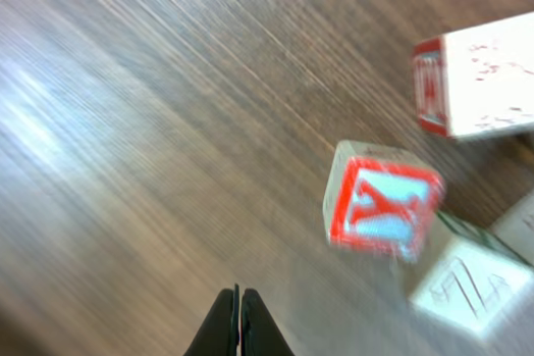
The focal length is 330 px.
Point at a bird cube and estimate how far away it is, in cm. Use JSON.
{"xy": [490, 69], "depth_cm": 8.8}
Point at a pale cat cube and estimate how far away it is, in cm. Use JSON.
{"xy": [470, 280], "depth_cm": 10.8}
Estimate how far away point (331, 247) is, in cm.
14.6
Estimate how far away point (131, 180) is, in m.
0.154
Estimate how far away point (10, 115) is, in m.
0.155
